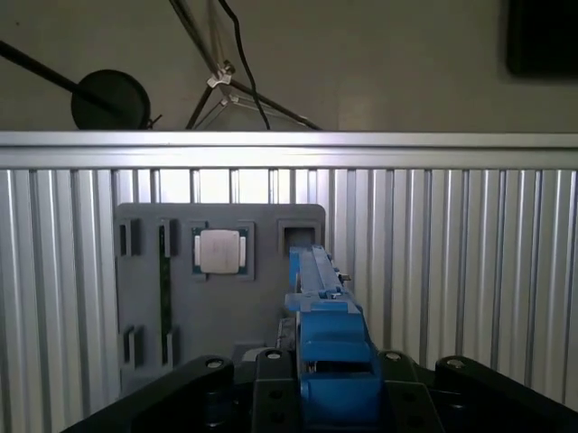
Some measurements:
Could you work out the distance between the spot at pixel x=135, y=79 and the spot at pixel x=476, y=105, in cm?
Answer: 109.9 cm
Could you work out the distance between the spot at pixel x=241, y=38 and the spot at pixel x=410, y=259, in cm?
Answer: 101.1 cm
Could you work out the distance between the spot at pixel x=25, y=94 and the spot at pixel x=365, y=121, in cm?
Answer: 108.0 cm
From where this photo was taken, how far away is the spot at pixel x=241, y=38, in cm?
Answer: 112.6 cm
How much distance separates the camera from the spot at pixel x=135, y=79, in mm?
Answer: 1119 mm
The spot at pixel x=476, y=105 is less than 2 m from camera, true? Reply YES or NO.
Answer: YES
